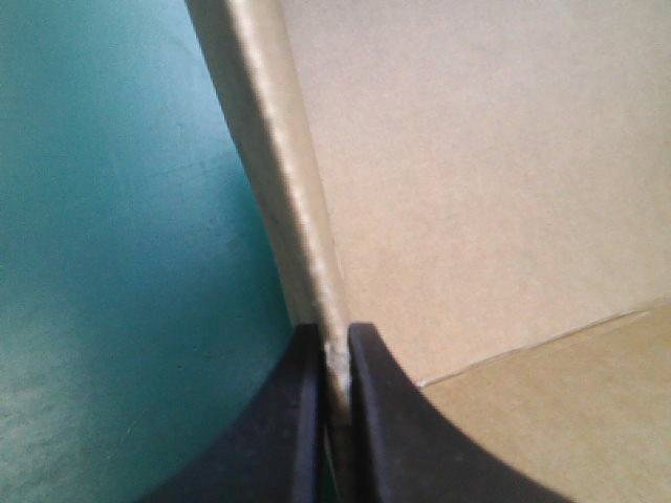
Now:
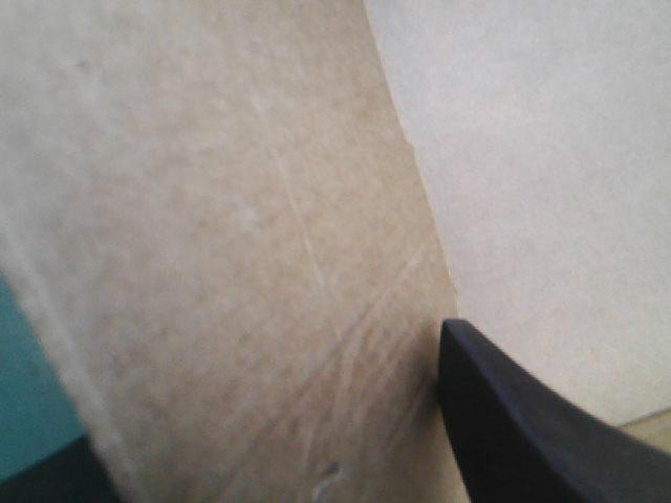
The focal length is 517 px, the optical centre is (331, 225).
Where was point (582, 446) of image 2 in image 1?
on the gripper
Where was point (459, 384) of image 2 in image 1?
on the gripper
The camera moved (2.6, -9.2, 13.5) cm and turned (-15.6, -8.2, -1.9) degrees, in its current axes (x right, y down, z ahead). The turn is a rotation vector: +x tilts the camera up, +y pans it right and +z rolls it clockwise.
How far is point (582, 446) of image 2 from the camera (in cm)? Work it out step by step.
Same point in image 1: it moves with the camera, so can't triangulate
Depth by eye: about 6.9 cm
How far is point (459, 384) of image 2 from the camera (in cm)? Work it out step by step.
Same point in image 1: it moves with the camera, so can't triangulate
Depth by eye: about 10.3 cm
